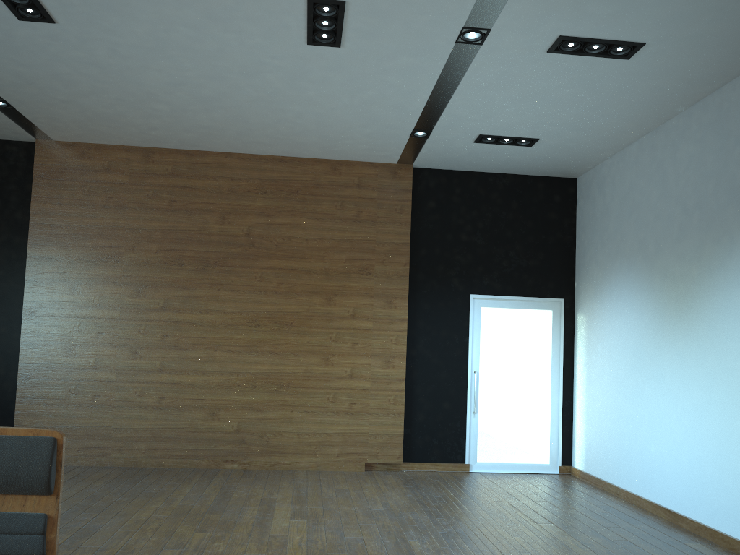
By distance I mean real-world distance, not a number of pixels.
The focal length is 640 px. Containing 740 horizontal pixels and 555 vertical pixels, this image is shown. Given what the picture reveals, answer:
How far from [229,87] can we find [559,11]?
9.53 feet

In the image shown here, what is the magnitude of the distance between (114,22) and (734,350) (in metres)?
5.29

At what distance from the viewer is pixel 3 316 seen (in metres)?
7.35

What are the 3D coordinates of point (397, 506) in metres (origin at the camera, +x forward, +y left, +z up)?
(5.88, -0.26, -1.83)

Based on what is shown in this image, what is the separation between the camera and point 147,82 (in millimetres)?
5666

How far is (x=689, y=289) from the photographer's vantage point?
222 inches

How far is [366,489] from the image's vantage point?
6.56m

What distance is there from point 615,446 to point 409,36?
4704 mm

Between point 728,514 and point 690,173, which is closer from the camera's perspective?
point 728,514

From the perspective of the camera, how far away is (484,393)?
7.87 metres

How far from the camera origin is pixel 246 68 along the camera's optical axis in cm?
531

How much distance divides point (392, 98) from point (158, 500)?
4.20 m

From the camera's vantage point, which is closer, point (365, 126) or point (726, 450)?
point (726, 450)

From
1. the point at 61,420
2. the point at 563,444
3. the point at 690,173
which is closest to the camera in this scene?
the point at 690,173

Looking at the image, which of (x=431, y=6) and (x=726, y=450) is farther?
(x=726, y=450)

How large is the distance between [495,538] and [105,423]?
182 inches

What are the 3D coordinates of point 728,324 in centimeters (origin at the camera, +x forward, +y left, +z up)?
(510, -285, -14)

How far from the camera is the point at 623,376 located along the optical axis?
6736 mm

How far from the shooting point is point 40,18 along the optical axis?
15.1ft

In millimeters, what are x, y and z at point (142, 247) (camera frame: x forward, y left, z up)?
(7462, 2649, 695)

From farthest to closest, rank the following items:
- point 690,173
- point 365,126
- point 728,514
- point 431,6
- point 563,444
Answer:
point 563,444, point 365,126, point 690,173, point 728,514, point 431,6

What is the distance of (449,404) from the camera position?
7.80 metres

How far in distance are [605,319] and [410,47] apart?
3.94 m
